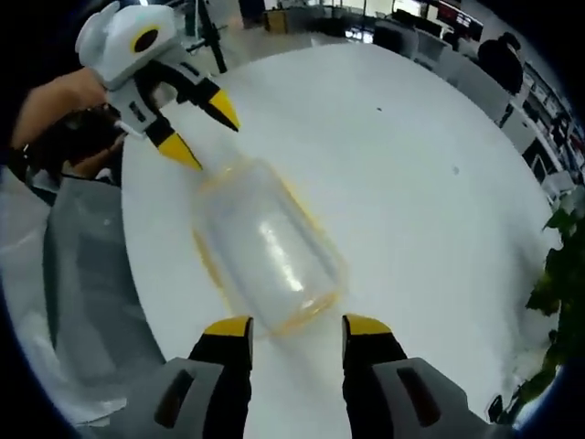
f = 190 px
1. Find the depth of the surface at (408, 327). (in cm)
around 19.7cm
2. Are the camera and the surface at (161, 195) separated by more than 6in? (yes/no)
yes
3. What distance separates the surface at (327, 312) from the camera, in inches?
around 8.4in
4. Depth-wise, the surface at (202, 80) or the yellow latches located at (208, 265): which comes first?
the surface at (202, 80)
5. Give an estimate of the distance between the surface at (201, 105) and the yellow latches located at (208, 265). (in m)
around 0.201m
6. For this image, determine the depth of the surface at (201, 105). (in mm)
around 160mm
